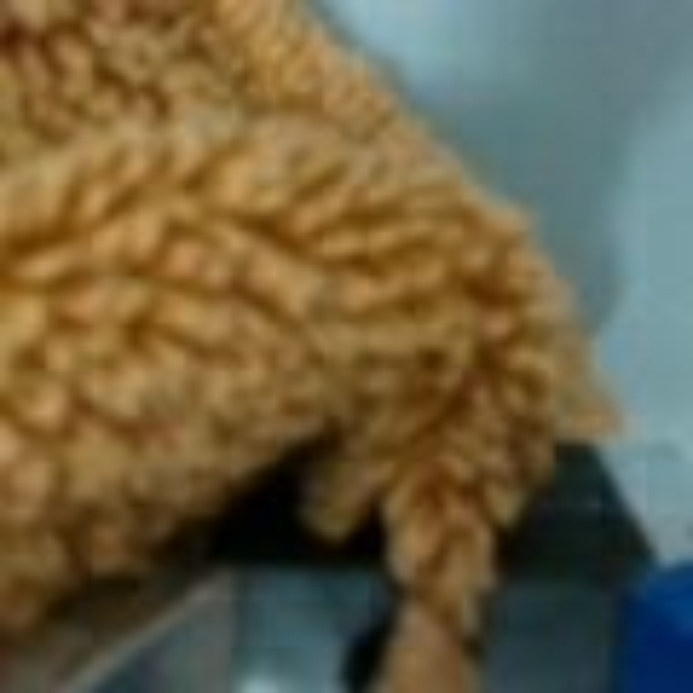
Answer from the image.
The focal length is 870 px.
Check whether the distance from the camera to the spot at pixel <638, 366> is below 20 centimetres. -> yes
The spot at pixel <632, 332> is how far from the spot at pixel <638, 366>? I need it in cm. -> 0.4 centimetres
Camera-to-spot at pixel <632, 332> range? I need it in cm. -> 10.8 centimetres
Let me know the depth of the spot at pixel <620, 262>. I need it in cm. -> 10.7 centimetres
